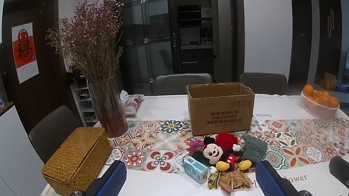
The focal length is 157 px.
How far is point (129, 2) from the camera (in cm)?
139.6
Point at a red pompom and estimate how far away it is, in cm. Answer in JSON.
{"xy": [226, 141], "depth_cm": 47.7}
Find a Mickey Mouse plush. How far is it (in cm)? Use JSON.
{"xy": [222, 154], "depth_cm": 44.3}
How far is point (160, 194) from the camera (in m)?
0.379
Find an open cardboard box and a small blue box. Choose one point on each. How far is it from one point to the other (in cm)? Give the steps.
Open cardboard box: at (220, 109), depth ≈ 53.9 cm
Small blue box: at (195, 170), depth ≈ 39.0 cm
Offset in the image plane ≈ 18.5 cm
Depth offset = 53.9 - 39.0 = 14.9 cm
Straight-line distance = √(offset in the image plane² + depth offset²) = √(18.5² + 14.9²) = 23.8 cm
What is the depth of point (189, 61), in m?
3.525
